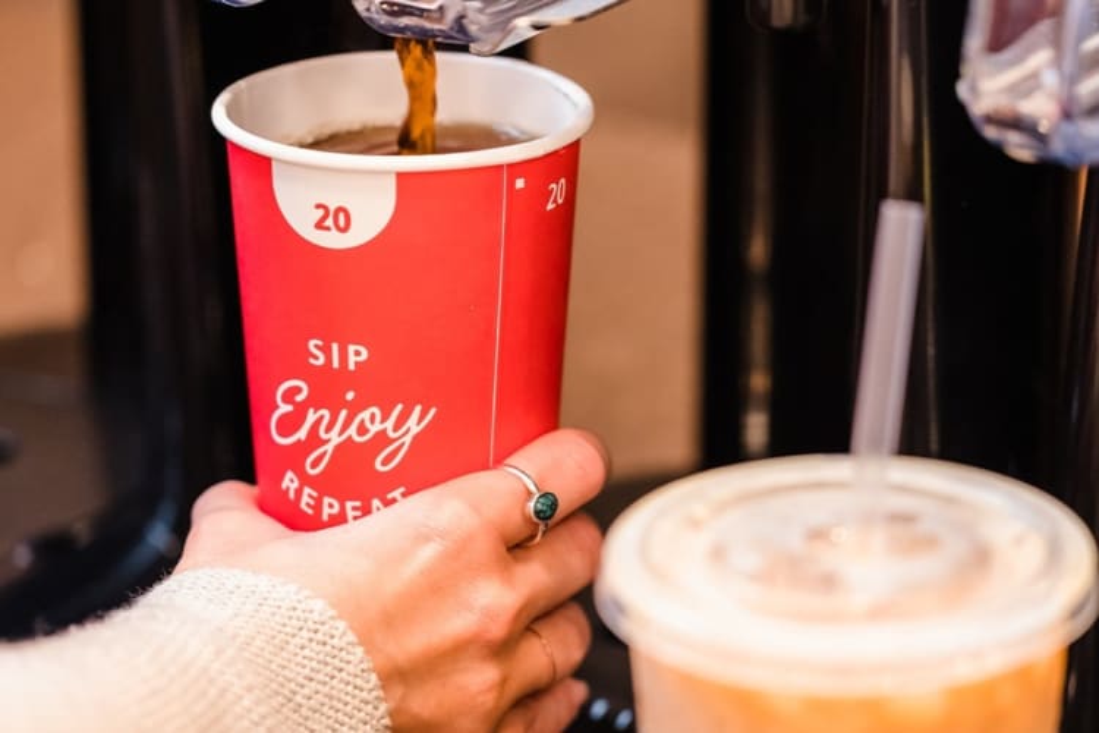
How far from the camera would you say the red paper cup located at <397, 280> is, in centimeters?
Roughly 64.3 cm from the viewpoint.
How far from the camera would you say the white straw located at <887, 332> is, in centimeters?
Roughly 53.8 cm from the viewpoint.
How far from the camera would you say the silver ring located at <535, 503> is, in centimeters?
Roughly 67.9 cm from the viewpoint.
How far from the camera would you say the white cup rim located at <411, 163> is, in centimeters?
Roughly 63.1 cm from the viewpoint.
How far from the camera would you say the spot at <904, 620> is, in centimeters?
Roughly 52.2 cm from the viewpoint.
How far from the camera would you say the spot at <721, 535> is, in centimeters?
Roughly 55.2 cm from the viewpoint.
